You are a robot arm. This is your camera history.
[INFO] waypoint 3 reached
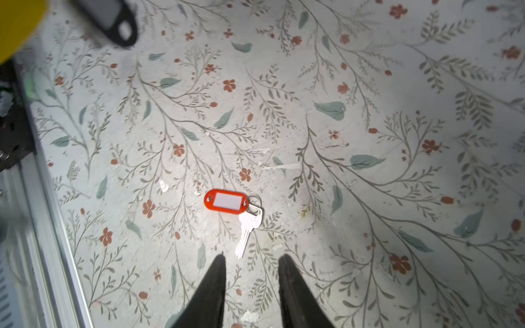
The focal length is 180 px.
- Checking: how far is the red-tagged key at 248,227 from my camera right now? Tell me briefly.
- About 19.5 cm.
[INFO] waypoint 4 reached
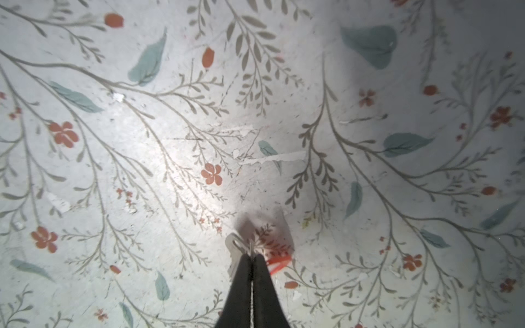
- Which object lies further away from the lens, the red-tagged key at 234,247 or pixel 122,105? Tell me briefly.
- The red-tagged key at 234,247 is further.
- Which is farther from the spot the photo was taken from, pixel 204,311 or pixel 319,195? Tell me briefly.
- Pixel 204,311 is more distant.
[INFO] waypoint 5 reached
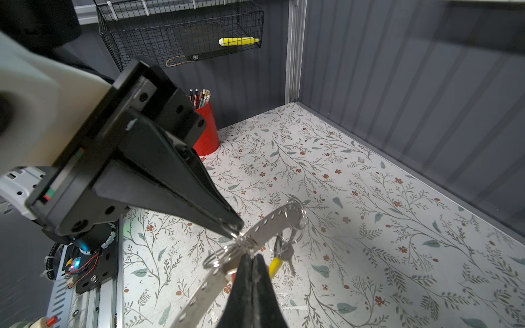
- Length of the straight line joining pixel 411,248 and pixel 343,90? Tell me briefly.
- approx 47.6 cm
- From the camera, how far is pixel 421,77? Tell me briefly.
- The camera is 43.6 cm from pixel 421,77.
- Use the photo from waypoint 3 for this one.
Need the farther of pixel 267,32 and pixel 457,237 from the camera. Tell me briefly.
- Probably pixel 267,32.
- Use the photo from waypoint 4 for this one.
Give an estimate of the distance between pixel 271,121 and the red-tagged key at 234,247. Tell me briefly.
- ~8.6 cm
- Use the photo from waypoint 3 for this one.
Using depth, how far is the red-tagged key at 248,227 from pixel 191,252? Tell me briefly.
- Looks like 6.8 cm.
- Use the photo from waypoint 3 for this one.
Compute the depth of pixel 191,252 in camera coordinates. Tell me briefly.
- 20.2 cm from the camera.
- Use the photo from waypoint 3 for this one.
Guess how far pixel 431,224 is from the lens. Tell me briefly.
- Around 16.6 cm.
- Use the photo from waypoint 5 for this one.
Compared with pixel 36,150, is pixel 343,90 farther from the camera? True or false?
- true
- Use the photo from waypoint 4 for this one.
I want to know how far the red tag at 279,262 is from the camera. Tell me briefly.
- Roughly 13.7 cm from the viewpoint.
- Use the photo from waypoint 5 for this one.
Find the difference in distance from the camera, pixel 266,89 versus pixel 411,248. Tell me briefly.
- Roughly 42.1 cm.
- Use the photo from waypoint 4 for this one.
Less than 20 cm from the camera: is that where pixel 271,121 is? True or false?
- true
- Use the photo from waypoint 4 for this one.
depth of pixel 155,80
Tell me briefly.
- Close to 10.2 cm.
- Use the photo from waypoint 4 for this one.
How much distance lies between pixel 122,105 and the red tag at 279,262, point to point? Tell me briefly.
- Estimated: 14.1 cm.
